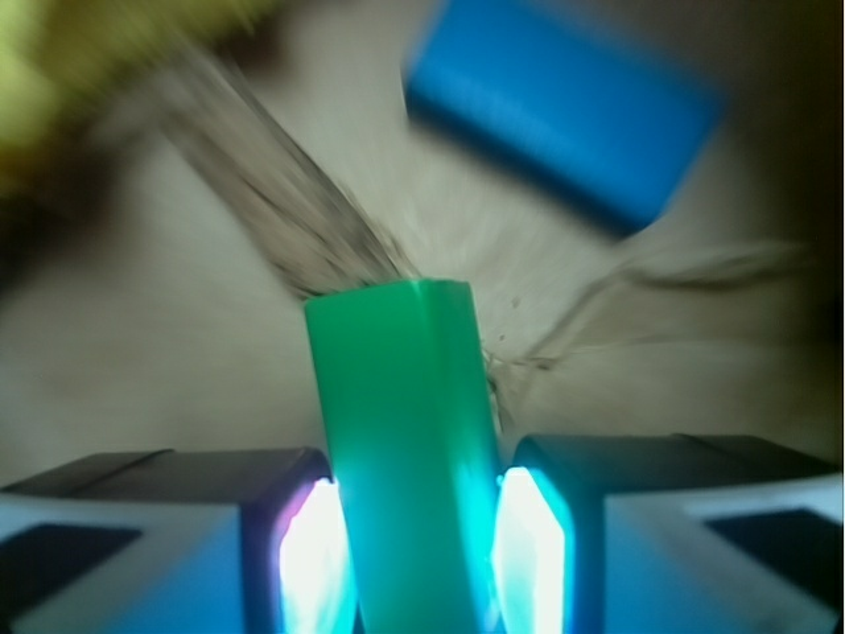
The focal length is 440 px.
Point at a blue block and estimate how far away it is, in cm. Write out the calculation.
Location: (561, 106)
Edges: (432, 27), (684, 173)
Apparent size = sqrt((684 - 432)**2 + (173 - 27)**2) = 291 px
Real size ~ 6.1 cm
Depth = focal length * real size / apparent size = 440 * 6.1 / 291 = 9.2 cm
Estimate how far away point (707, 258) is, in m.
0.097
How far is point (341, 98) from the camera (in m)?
0.100
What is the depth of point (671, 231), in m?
0.098
